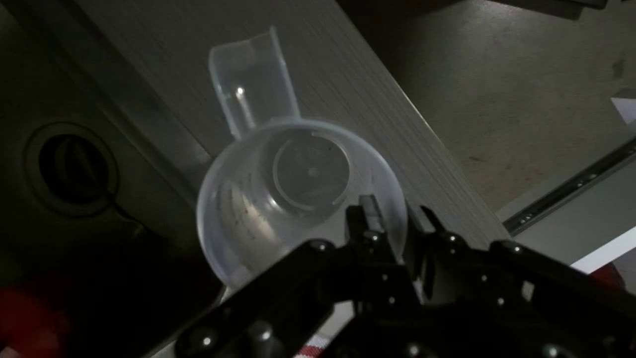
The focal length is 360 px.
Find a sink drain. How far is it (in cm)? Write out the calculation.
Location: (69, 159)
Edges: (51, 124), (92, 214)
Span in pixels = √((92 − 51)² + (214 − 124)²) = 99 px
Physical span ≈ 11.4 cm
Depth = focal length × physical span / span in pixels = 360 × 11.4 / 99 = 41.5 cm
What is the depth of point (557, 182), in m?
0.396
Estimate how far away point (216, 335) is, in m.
0.084
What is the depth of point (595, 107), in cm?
108.3
